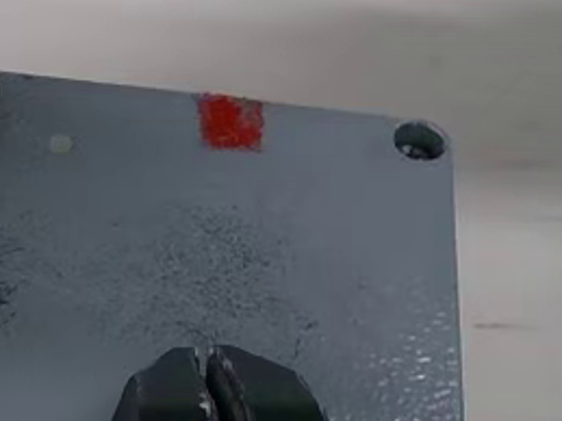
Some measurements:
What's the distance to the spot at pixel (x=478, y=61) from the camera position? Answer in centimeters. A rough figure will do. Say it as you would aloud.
Twenty-two centimetres

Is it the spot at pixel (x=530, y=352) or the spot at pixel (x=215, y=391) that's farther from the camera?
The spot at pixel (x=530, y=352)

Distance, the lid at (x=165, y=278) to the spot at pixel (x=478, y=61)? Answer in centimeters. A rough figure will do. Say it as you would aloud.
Thirteen centimetres

